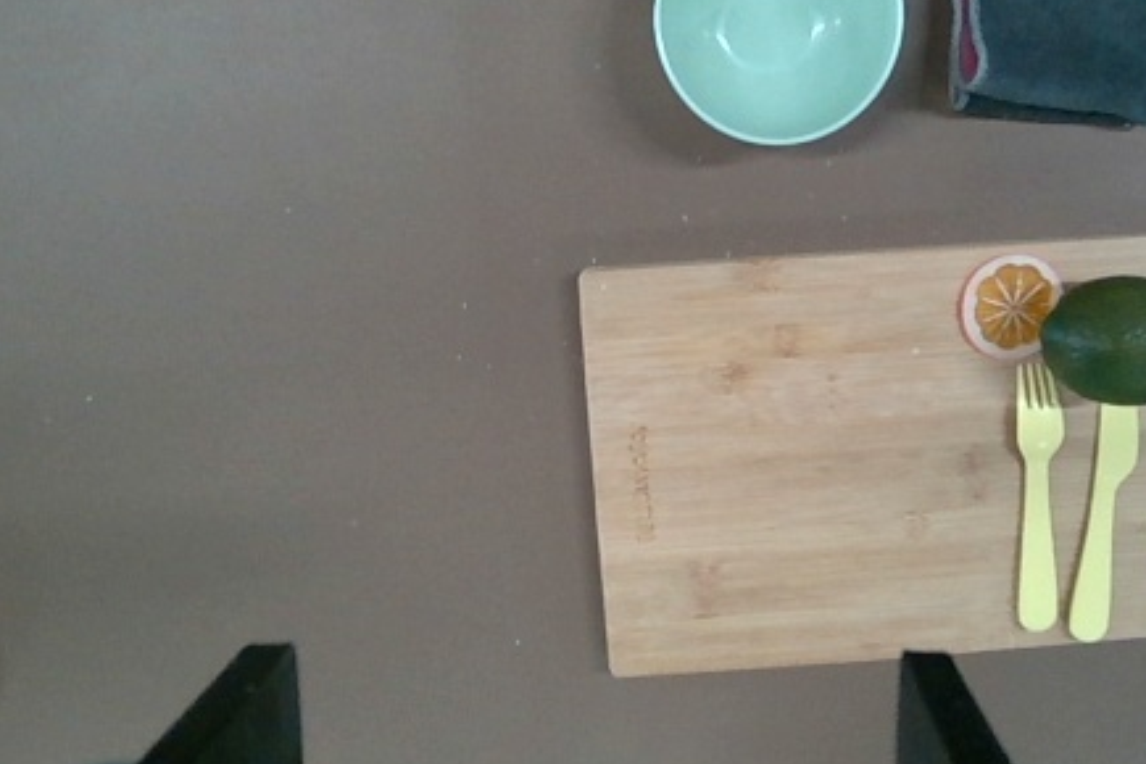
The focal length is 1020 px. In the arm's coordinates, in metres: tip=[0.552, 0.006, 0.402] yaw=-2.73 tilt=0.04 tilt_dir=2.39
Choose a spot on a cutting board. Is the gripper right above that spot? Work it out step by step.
Cutting board: pixel (807, 459)
Where the gripper would land: (637, 306)
Offset right in the image ≈ 0.093 m
Offset up in the image ≈ -0.087 m
Image right, in the arm's axes = (cos(yaw), sin(yaw)) = (cos(-2.73), sin(-2.73)) = (-0.916, -0.400)
Image up, in the arm's axes = (-sin(yaw), cos(yaw)) = (0.400, -0.916)
Move = offset right × image right + offset up × image up = 0.093 × (-0.916, -0.400) + (-0.087) × (0.400, -0.916) = (-0.120, 0.042) m
Target = tip + move = (0.552, 0.006) + (-0.120, 0.042) = (0.432, 0.048) m
Distance to move = √((-0.120)² + 0.042²) = 0.127 m
Lined up (within 0.02 m)? 0.127 ≥ 0.02, so no
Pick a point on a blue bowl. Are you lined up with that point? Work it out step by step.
Blue bowl: pixel (778, 17)
Where the gripper would land: (637, 306)
Offset right in the image ≈ 0.075 m
Offset up in the image ≈ 0.151 m
Image right, in the arm's axes = (cos(yaw), sin(yaw)) = (cos(-2.73), sin(-2.73)) = (-0.916, -0.400)
Image up, in the arm's axes = (-sin(yaw), cos(yaw)) = (0.400, -0.916)
Move = offset right × image right + offset up × image up = 0.075 × (-0.916, -0.400) + 0.151 × (0.400, -0.916) = (-0.008, -0.168) m
Target = tip + move = (0.552, 0.006) + (-0.008, -0.168) = (0.544, -0.162) m
Distance to move = √((-0.008)² + (-0.168)²) = 0.168 m
Lined up (within 0.02 m)? 0.168 ≥ 0.02, so no
